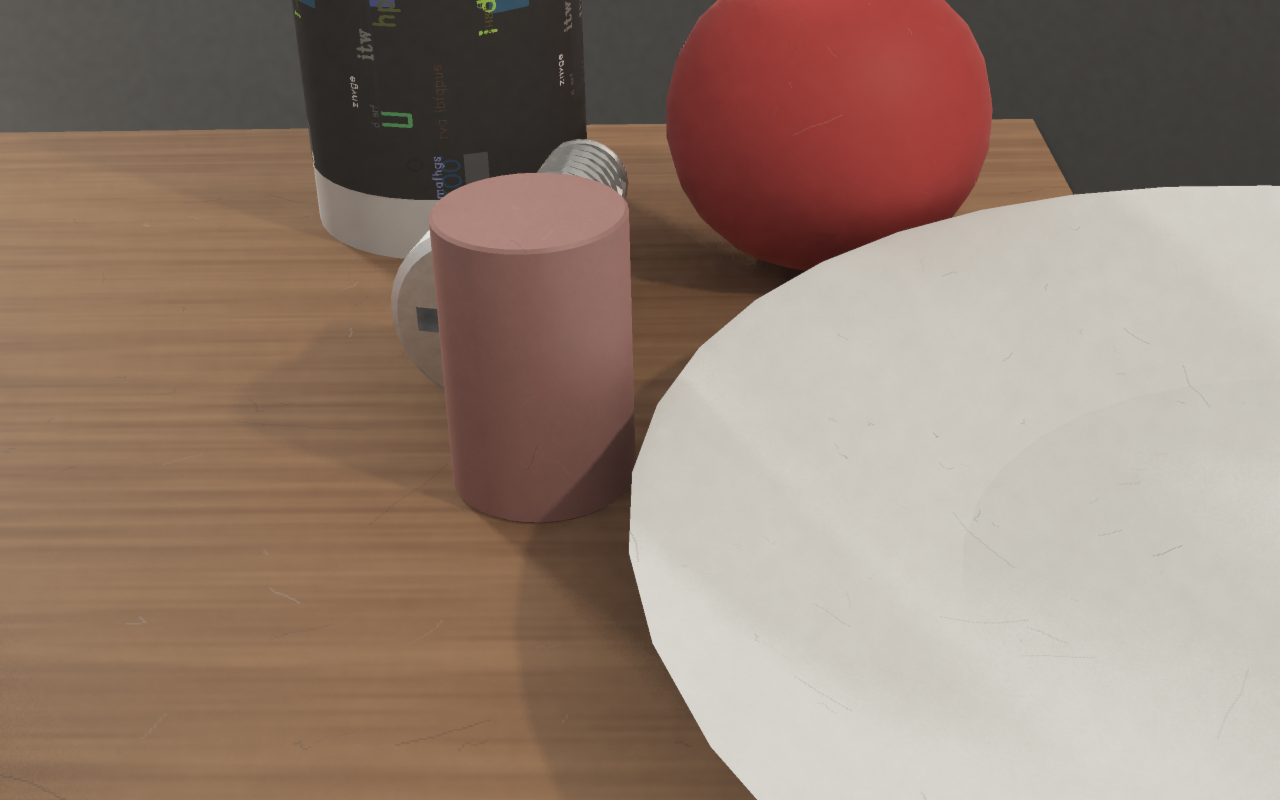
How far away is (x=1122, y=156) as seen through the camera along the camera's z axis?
1.398 feet

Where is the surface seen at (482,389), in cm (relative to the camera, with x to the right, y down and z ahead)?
(-2.6, -0.2, 27.0)

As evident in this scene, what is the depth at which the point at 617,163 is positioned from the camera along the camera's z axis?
0.36 meters

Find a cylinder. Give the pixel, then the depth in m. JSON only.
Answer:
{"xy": [536, 344], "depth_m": 0.264}

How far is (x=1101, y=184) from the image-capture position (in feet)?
1.35

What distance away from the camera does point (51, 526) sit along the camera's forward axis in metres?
0.28

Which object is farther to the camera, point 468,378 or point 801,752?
point 468,378

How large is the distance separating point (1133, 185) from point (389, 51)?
0.19 m

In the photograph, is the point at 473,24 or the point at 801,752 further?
the point at 473,24

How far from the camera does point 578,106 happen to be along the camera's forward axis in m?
0.38

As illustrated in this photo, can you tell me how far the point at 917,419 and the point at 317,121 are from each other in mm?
164

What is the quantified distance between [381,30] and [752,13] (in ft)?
0.26

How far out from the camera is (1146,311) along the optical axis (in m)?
0.32

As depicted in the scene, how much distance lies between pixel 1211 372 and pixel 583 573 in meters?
0.13

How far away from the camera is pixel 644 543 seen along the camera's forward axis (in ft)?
0.78

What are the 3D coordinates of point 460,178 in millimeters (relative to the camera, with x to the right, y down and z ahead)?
(-40, -50, 366)

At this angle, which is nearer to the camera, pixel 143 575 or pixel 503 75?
pixel 143 575

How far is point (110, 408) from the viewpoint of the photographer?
0.32 metres
